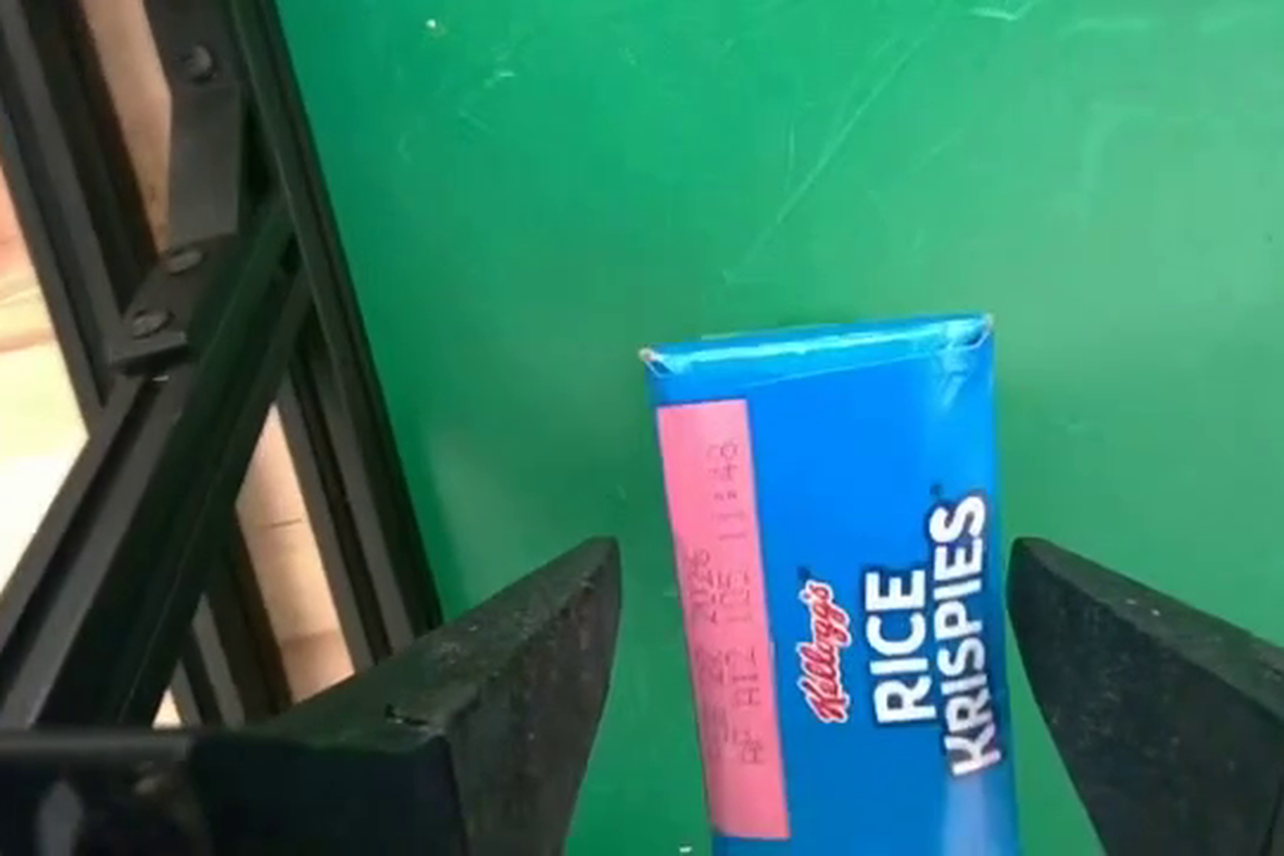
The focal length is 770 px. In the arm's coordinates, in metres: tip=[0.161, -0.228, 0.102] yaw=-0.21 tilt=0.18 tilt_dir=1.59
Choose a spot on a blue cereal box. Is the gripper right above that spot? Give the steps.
Blue cereal box: at (821, 419)
Where the gripper would land: (817, 568)
Offset right in the image: about -0.001 m
Offset up in the image: about 0.024 m
Image right, in the arm's axes = (cos(yaw), sin(yaw)) = (cos(-0.21), sin(-0.21)) = (0.978, -0.208)
Image up, in the arm's axes = (-sin(yaw), cos(yaw)) = (0.208, 0.978)
Move = offset right * image right + offset up * image up = -0.001 * (0.978, -0.208) + 0.024 * (0.208, 0.978) = (0.004, 0.024) m
Goal = tip + move = (0.161, -0.228) + (0.004, 0.024) = (0.165, -0.204) m
Length of the move = sqrt(0.004^2 + 0.024^2) = 0.024 m
Lined up (within 0.02 m)? 0.024 >= 0.02, so no
